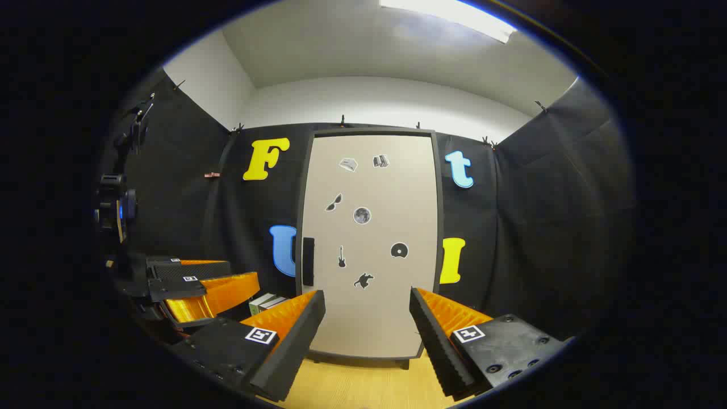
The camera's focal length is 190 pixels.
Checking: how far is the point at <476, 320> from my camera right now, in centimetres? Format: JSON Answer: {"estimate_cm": 7.3}
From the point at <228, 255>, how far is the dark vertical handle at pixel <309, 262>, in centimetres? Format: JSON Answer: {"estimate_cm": 84.4}
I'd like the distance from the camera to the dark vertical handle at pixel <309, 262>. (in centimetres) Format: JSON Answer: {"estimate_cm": 42.9}
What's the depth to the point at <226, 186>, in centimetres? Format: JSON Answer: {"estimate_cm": 91.9}
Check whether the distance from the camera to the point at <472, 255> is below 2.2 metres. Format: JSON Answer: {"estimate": true}
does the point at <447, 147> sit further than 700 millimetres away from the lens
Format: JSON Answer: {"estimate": true}
